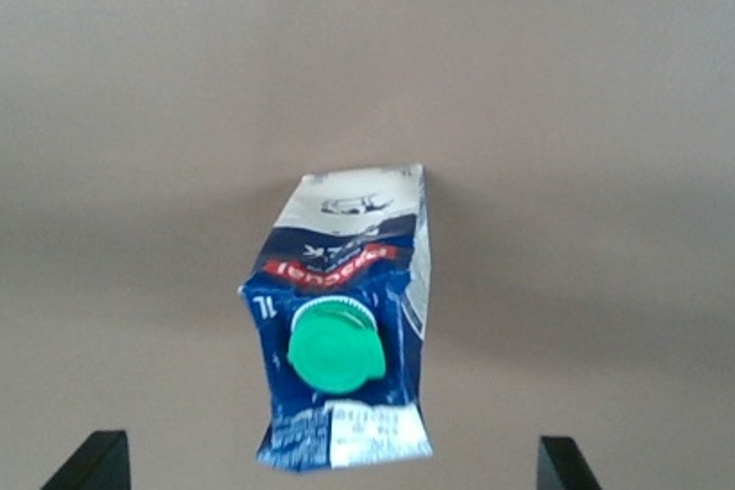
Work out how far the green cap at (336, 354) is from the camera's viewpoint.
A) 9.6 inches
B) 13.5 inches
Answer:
A
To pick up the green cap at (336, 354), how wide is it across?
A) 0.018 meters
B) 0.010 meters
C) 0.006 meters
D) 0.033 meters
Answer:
D
